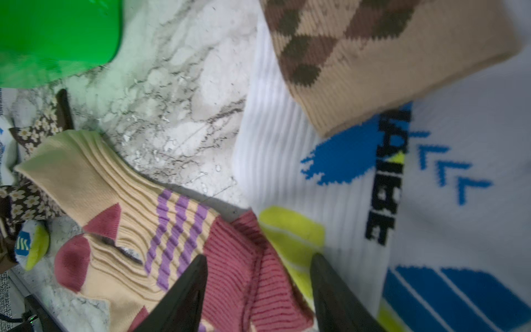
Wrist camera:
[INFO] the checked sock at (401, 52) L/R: right
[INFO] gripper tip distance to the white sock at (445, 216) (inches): 3.3
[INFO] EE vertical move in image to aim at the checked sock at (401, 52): up
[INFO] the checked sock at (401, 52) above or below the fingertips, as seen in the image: above
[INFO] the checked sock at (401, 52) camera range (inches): 3.1
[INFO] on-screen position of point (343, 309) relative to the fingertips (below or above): below
